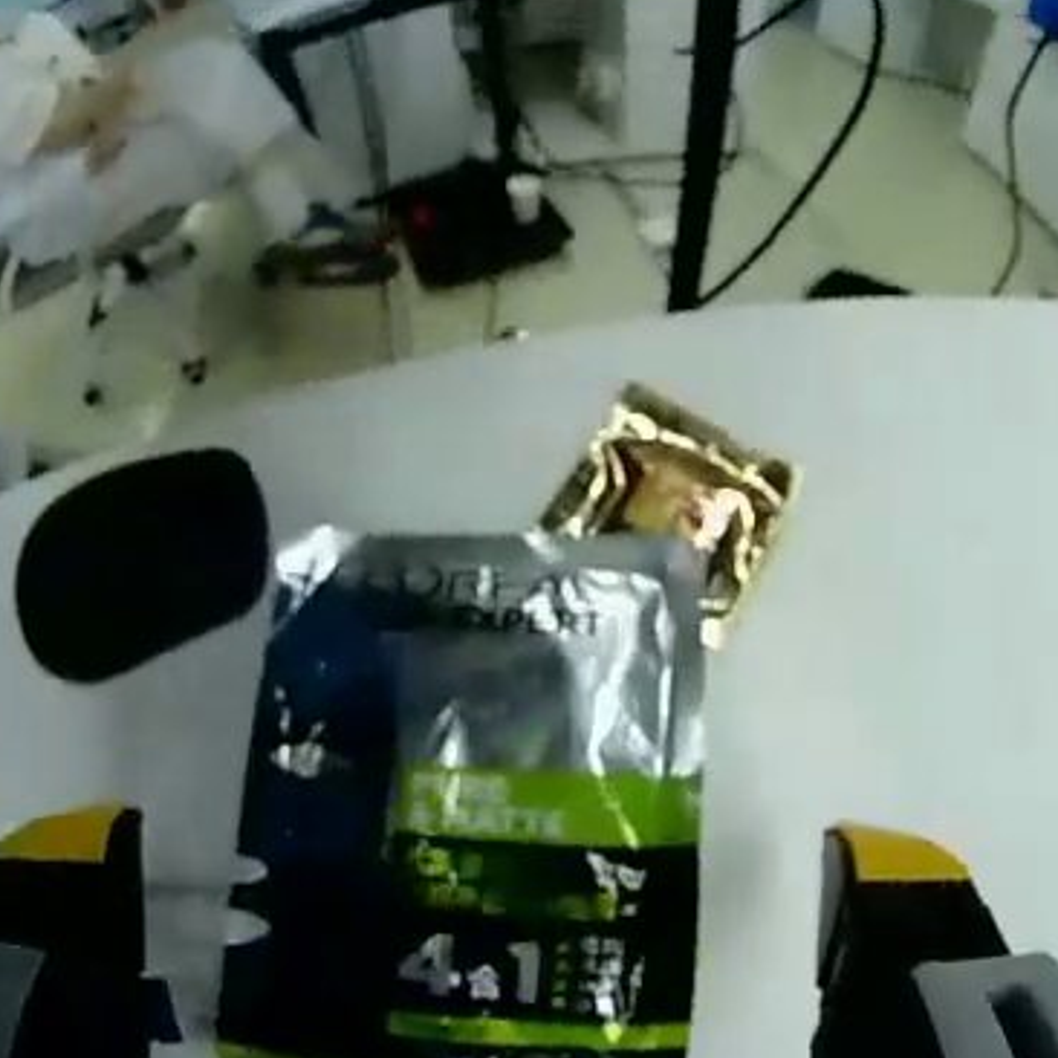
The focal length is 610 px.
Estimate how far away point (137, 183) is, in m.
0.841
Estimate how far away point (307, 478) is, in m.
0.190
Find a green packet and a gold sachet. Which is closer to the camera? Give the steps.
Green packet: at (472, 822), depth ≈ 13.6 cm
Gold sachet: at (657, 472), depth ≈ 17.3 cm
Depths: 13.6 < 17.3
Closer: green packet
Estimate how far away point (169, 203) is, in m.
0.903
